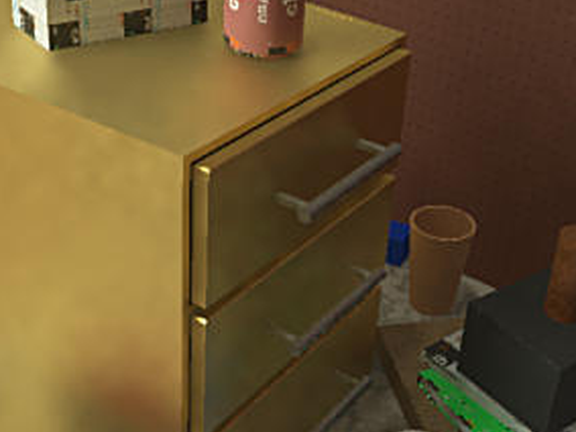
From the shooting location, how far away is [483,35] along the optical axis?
4.103 ft

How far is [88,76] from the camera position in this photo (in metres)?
0.73

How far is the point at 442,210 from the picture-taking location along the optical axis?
1.10 metres

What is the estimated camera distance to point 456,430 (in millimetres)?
910

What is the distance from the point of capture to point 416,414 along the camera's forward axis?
93.1 cm

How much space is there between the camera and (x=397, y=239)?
3.830 ft

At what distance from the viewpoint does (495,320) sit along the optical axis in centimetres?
87.7

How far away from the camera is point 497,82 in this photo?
4.144 feet

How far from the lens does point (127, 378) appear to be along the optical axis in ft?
2.50
